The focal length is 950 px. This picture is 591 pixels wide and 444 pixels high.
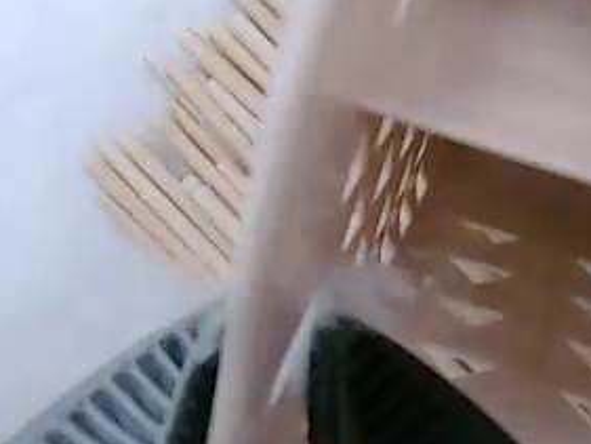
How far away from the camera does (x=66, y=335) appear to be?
27.5 cm

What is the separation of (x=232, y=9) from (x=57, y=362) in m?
0.115

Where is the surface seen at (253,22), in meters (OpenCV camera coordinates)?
(-0.011, -0.051, 0.239)

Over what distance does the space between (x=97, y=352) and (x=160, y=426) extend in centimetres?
17.4

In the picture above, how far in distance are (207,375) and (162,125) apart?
142 millimetres

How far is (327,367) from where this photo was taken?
123mm

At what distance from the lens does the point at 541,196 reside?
246 mm

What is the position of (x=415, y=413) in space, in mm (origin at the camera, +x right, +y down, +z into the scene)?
(13, 21, 109)

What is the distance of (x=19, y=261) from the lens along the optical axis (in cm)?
27.0

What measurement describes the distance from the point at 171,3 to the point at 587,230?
12.1 centimetres

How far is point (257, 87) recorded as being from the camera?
24.4cm

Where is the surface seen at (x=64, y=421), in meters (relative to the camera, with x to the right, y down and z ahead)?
(-0.025, 0.021, 0.105)

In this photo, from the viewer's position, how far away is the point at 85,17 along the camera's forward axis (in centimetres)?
24.4

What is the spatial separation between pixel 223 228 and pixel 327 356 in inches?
5.15

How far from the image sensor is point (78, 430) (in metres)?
0.104

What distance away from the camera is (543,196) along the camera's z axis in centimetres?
24.6

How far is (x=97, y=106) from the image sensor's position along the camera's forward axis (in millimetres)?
252
